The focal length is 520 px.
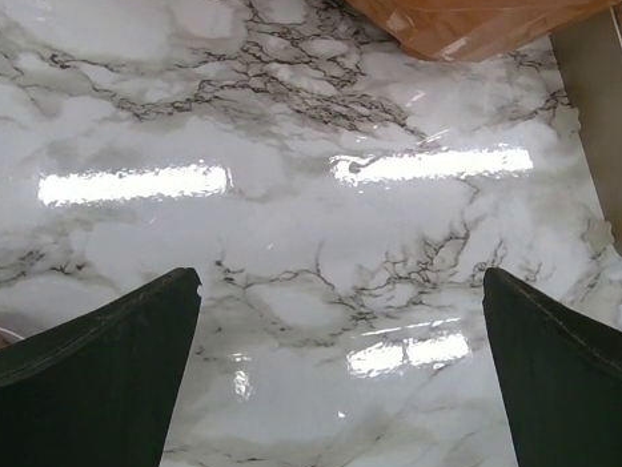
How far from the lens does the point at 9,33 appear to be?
0.258m

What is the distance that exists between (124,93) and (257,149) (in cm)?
7.2

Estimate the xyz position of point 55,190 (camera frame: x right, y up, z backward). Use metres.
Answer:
(-0.124, 0.021, -0.263)

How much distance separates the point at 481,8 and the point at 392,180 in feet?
0.381

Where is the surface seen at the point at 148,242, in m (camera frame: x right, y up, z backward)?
(-0.082, -0.004, -0.273)

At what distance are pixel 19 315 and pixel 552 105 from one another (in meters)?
0.325

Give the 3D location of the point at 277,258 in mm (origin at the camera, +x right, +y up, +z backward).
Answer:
(-18, -14, -287)

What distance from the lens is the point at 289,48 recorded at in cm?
28.6

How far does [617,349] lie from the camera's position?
83 millimetres

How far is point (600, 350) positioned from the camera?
83 millimetres

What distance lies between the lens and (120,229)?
0.270 m

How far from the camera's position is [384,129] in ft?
0.979

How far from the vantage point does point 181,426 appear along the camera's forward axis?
0.277 meters

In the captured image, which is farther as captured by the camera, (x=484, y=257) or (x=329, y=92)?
(x=484, y=257)

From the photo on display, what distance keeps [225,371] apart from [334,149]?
134 mm

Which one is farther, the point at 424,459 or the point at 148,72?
the point at 424,459

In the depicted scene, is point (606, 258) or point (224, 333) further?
point (606, 258)

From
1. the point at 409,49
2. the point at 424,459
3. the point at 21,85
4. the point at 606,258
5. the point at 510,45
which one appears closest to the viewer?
the point at 510,45

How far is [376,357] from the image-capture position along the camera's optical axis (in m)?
0.299

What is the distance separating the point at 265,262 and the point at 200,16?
13.5 centimetres

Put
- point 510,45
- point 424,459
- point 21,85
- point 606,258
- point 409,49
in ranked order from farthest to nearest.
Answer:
point 606,258 > point 424,459 > point 409,49 > point 21,85 > point 510,45

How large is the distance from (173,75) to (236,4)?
0.170 feet

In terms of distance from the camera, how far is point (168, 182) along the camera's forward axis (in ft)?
0.900
